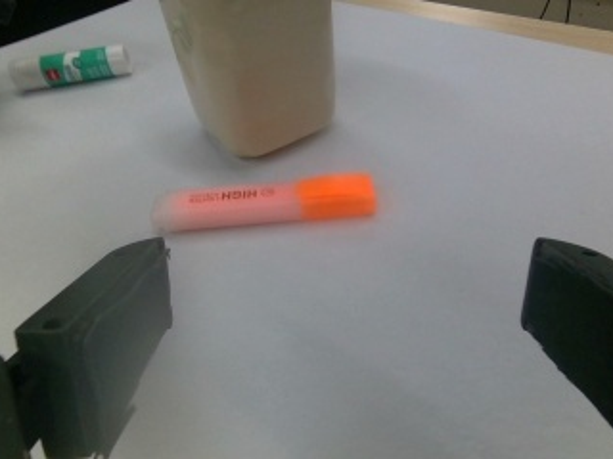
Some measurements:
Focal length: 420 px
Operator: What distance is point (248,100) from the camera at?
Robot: Depth: 0.231 m.
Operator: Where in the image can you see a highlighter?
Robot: (263,201)
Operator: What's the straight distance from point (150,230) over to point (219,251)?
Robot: I get 0.046 m.
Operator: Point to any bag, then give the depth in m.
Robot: No bag in view, so I can't say.
